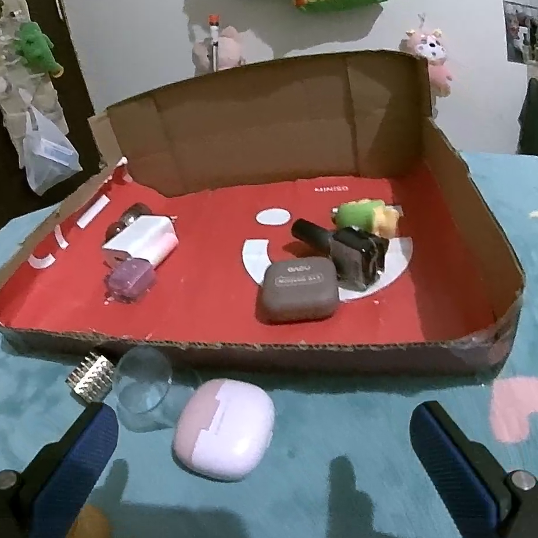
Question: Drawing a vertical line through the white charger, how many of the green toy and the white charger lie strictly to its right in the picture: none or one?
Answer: one

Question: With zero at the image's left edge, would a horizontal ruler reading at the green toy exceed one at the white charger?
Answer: yes

